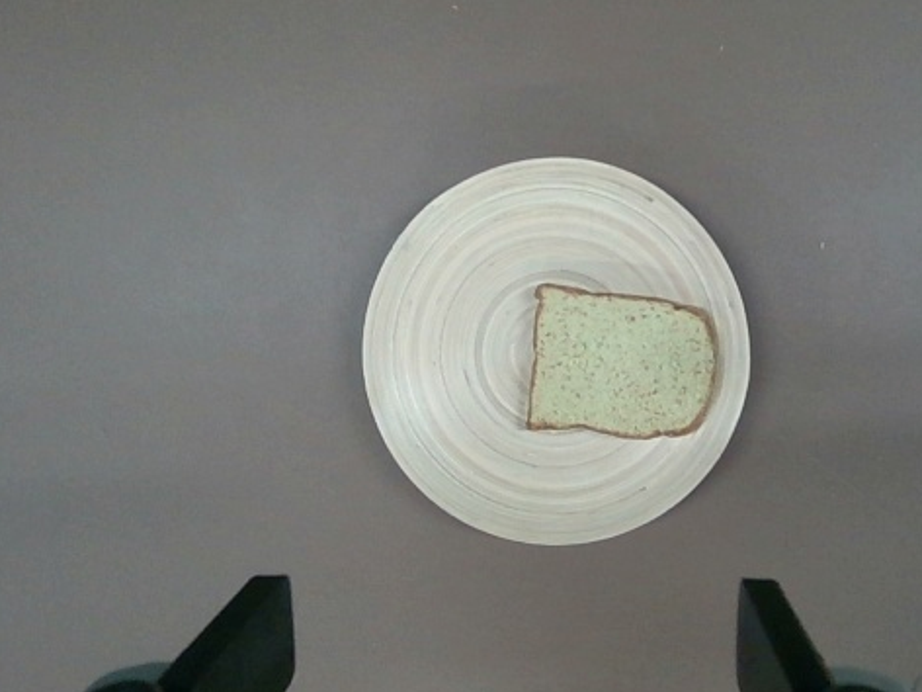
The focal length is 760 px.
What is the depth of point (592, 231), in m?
0.60
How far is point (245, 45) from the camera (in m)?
0.62
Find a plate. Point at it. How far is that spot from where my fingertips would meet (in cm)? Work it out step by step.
Where the fingertips would meet: pixel (515, 623), depth: about 16.4 cm
Plate: pixel (571, 221), depth: about 59.9 cm
Ahead = object depth - fingertip depth = 59.9 - 16.4 = 43.5 cm
Right of the fingertips: about 1.7 cm
Down from the fingertips: about -15.3 cm
Straight-line distance = sqrt(ahead^2 + right^2 + down^2) = sqrt(43.5^2 + 1.7^2 + (-15.3)^2) = 46.1 cm
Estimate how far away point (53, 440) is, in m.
0.64
